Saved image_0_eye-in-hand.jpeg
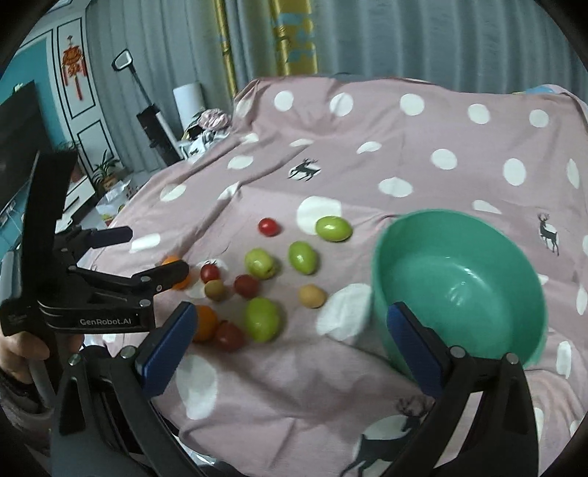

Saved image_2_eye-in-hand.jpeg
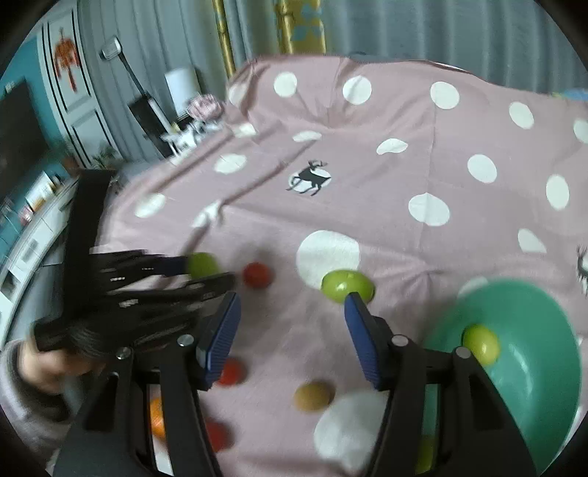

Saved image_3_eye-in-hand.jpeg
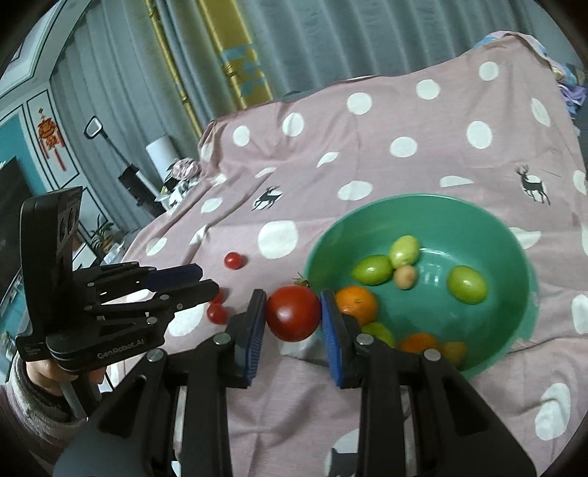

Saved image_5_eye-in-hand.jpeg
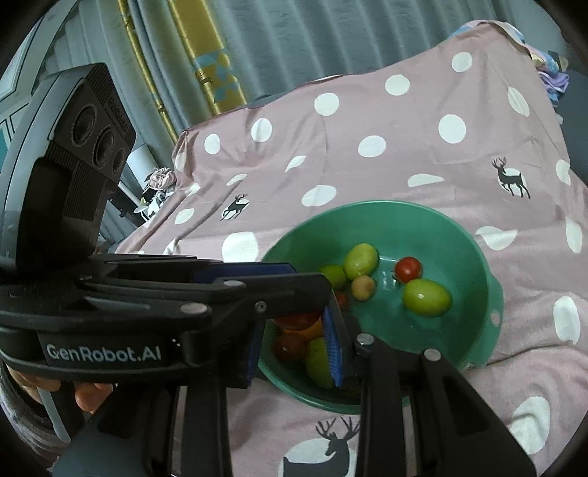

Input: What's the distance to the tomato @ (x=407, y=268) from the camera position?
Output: 21.8 cm
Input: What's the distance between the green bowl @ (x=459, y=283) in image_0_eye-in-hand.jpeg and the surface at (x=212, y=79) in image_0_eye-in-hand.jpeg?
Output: 147.5 cm
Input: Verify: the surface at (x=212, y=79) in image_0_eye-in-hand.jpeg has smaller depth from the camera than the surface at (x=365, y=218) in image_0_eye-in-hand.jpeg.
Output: no
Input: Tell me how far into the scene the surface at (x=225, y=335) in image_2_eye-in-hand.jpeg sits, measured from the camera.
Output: 8.7 cm
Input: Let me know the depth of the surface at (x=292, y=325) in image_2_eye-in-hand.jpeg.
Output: 21.3 cm
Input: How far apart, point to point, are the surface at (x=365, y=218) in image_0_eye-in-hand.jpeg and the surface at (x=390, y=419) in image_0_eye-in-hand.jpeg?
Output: 26.5 cm
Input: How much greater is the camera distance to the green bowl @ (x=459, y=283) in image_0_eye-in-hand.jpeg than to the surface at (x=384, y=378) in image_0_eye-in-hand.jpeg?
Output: 8.2 cm
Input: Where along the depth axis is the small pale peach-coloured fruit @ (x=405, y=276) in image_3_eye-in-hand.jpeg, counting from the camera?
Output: 21.9 cm
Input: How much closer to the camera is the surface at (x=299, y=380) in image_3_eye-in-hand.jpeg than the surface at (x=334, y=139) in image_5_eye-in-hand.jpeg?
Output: 37.5 cm
